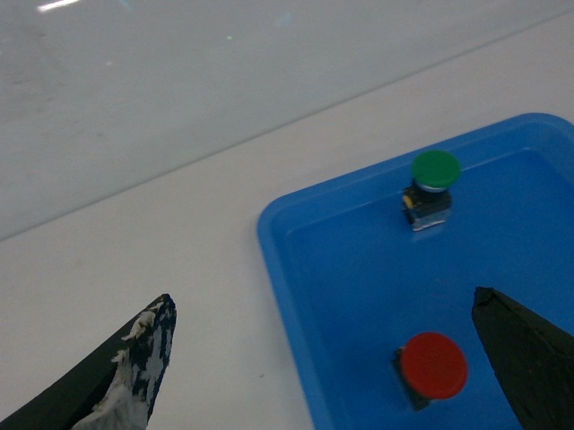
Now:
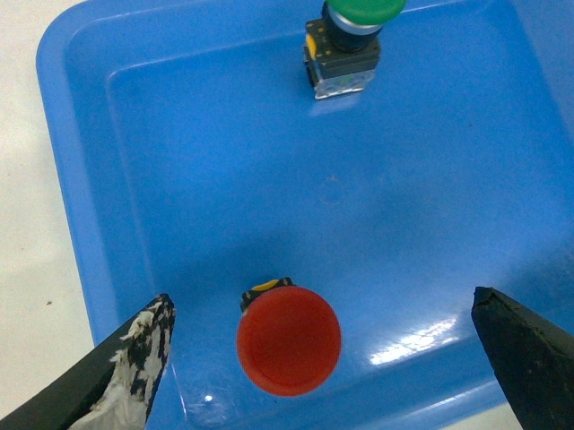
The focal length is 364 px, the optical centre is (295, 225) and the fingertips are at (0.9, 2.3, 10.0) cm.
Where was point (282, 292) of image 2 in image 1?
[424, 335]
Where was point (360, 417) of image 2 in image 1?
out of view
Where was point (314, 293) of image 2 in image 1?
[444, 336]
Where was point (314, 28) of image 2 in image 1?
[408, 191]
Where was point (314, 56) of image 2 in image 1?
[411, 206]
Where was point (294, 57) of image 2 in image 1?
[395, 208]
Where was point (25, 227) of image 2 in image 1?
[245, 325]
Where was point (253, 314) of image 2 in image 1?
[408, 348]
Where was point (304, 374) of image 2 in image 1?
[447, 382]
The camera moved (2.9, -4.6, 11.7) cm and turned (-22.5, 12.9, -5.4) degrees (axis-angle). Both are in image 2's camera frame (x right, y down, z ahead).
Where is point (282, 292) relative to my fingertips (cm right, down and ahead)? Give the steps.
In image 1: (424, 335)
Lens distortion: small
Corrected for the turn = (424, 335) rotated by (22.5, -12.9, 5.4) degrees = (330, 194)
Parallax in y = 194 - 292 = -98 px
Pixels from centre = 194 - 225 = -31 px
Depth = (focal length × move down - pixels from centre × move ahead) / parallax = (364 × (-4.6) - (-31) × 11.7) / (-98) = (-1674.4 - (-362.7)) / (-98) = -1311.7 / (-98) = 13.4 cm
Right of the camera = (x - centre x) × depth / focal length = (282 - 295) × 13.4 / 364 = -0.5 cm
Down from the camera = (y - centre y) × depth / focal length = (292 - 225) × 13.4 / 364 = 2.5 cm
Offset = (right, down, depth) - fingertips = (-0.5, 2.5, 13.4) - (0.9, 2.3, 10.0) = (-1.4, 0.2, 3.4) cm
Between the fingers? no
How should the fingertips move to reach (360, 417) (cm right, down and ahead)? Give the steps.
In image 1: out of view, so can't triangulate
Depth by eye ≈ 18.2 cm
Right of the camera = (x - centre x) × depth / focal length = (360 - 295) × 18.2 / 364 = 3.2 cm
Down from the camera = (y - centre y) × depth / focal length = (417 - 225) × 18.2 / 364 = 9.6 cm
Offset = (right, down, depth) - fingertips = (3.2, 9.6, 18.2) - (0.9, 2.3, 10.0) = (2.3, 7.3, 8.2) cm
Between the fingers? no
